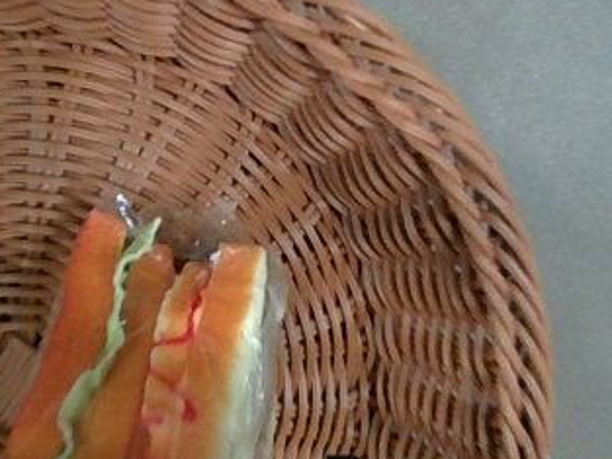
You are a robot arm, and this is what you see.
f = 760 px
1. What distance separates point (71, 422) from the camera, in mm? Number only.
161
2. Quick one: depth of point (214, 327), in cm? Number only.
18.3
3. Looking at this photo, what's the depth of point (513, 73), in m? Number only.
0.249
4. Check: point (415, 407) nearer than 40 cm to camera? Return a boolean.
true
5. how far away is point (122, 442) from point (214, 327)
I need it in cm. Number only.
3.7
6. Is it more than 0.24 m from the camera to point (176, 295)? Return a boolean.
false
